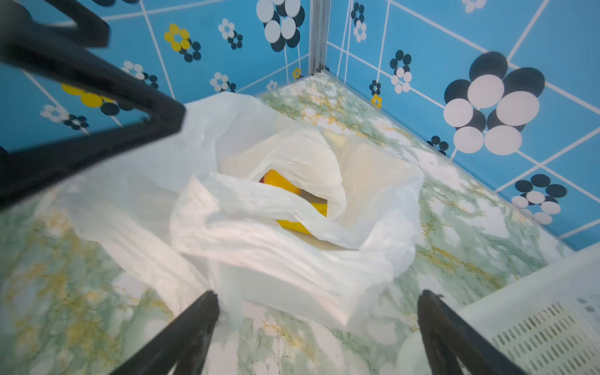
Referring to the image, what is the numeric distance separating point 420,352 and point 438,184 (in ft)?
1.010

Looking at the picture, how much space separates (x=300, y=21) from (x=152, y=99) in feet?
1.977

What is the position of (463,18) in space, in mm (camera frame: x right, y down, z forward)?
(253, -266, 363)

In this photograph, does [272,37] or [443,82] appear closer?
[443,82]

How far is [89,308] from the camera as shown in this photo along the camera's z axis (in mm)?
266

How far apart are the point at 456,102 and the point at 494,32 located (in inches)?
4.58

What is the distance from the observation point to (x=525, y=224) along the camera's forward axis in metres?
0.374

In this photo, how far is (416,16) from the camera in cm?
41.5

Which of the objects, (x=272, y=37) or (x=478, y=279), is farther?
(x=272, y=37)

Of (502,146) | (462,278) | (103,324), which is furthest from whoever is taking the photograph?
(502,146)

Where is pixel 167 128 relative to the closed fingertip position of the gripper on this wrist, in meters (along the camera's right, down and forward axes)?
(-0.072, -0.075, 0.008)

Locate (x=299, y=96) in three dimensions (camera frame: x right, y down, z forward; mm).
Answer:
(-45, -212, 553)

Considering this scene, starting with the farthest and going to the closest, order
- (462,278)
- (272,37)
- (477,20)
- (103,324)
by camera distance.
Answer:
(272,37) > (477,20) > (462,278) > (103,324)

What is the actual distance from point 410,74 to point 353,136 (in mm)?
182

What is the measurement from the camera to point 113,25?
1.187ft

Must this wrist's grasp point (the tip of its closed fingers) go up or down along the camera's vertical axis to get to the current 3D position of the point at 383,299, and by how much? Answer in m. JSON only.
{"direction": "down", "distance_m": 0.105}

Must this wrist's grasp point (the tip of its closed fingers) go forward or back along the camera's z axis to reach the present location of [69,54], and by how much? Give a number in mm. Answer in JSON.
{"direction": "back", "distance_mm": 24}

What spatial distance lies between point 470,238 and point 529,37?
303 mm

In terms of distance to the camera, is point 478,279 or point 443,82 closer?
point 478,279

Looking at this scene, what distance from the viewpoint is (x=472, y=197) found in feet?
1.311

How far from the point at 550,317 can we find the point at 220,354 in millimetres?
438

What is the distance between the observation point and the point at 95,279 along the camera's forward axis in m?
0.285

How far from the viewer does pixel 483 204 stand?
0.393 metres

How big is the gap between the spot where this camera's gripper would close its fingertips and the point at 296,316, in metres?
0.217

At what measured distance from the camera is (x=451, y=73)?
412mm

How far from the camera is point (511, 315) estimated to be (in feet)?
0.940

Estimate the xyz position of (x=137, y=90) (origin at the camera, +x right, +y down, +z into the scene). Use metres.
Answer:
(-0.076, -0.036, 0.088)
